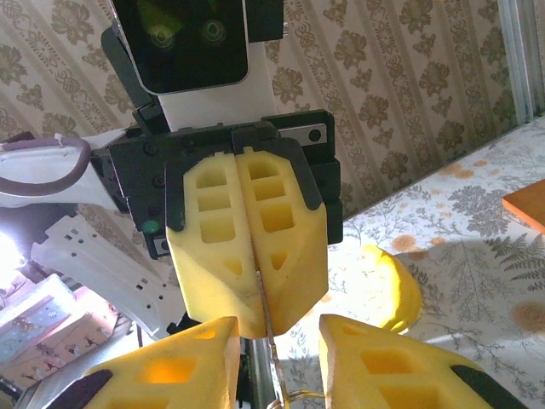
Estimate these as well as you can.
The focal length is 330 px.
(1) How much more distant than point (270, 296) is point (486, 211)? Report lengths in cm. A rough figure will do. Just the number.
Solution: 45
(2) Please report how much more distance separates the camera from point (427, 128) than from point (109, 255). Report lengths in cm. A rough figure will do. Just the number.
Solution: 32
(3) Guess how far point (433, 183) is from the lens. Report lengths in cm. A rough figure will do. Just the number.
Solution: 66
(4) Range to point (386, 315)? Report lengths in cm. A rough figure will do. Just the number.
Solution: 42
